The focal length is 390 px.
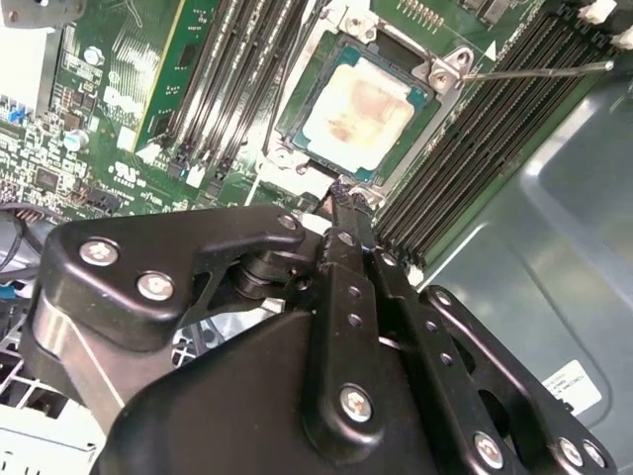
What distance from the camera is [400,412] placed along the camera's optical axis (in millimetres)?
74

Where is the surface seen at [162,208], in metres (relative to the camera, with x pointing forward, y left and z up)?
(0.225, 0.087, 0.016)

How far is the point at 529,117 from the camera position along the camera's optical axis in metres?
0.19

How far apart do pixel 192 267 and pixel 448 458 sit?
5.8 centimetres

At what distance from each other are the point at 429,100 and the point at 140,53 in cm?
13.6

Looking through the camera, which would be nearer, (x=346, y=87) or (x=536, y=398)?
(x=536, y=398)

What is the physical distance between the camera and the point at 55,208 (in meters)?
0.23

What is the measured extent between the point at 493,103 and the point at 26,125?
0.23m

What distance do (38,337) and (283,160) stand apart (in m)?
0.14

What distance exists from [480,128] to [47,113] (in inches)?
8.49

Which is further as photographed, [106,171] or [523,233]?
[106,171]

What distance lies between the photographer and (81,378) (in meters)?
0.07

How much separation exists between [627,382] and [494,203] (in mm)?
114

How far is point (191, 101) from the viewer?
187 millimetres

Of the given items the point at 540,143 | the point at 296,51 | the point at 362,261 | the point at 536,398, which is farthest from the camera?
the point at 540,143

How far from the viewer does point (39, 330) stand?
0.235 feet

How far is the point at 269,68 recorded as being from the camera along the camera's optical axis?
0.18 m

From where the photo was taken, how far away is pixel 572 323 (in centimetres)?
14.9

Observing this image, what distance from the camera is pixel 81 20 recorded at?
0.17 meters

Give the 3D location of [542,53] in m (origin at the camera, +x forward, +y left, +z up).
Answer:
(0.173, -0.102, 0.081)

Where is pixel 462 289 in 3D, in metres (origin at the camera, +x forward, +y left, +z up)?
(0.214, -0.081, -0.029)

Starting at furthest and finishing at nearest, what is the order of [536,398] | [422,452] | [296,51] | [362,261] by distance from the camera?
[296,51], [362,261], [536,398], [422,452]

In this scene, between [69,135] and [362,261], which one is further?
[69,135]
